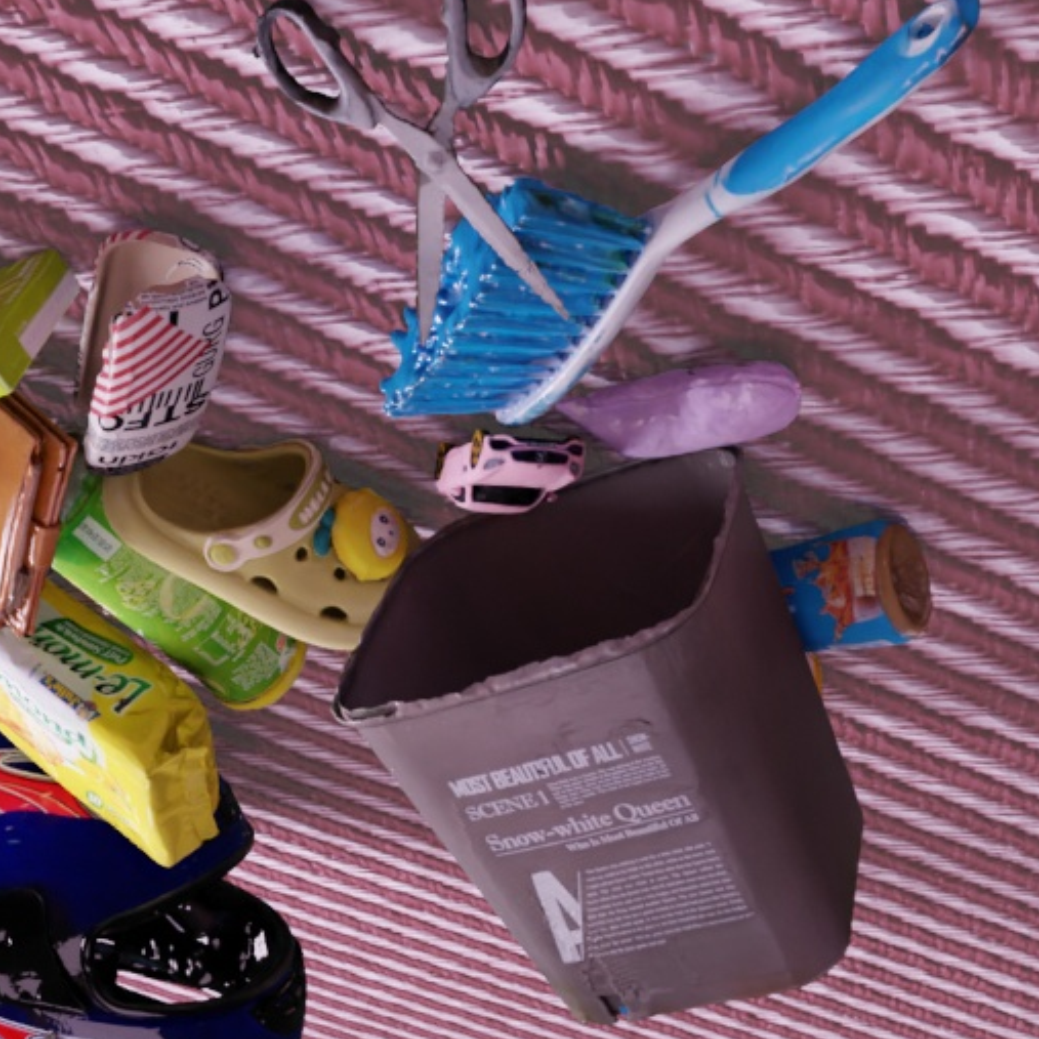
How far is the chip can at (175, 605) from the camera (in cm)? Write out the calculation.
Opposite edges: (64, 512), (285, 694)
Physical span across the line of sight ≈ 16.7 cm
Apparent span = √((285 - 64)² + (694 - 512)²) = 286 px
Focal length ≈ 1880 px
Depth = focal length × physical span / apparent span = 1880 × 16.7 / 286 = 109.8 cm
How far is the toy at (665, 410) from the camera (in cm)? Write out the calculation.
Opposite edges: (568, 418), (797, 379)
Physical span across the line of sight ≈ 11.1 cm
Apparent span = √((797 - 568)² + (418 - 379)²) = 232 px
Depth = focal length × physical span / apparent span = 1880 × 11.1 / 232 = 89.9 cm
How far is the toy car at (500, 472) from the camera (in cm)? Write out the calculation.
Opposite edges: (436, 463), (582, 475)
Physical span across the line of sight ≈ 7.3 cm
Apparent span = √((582 - 436)² + (475 - 463)²) = 146 px
Depth = focal length × physical span / apparent span = 1880 × 7.3 / 146 = 94.0 cm
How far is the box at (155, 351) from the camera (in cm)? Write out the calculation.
Opposite edges: (165, 232), (118, 473)
Physical span across the line of sight ≈ 12.1 cm
Apparent span = √((165 - 118)² + (473 - 232)²) = 246 px
Depth = focal length × physical span / apparent span = 1880 × 12.1 / 246 = 92.5 cm
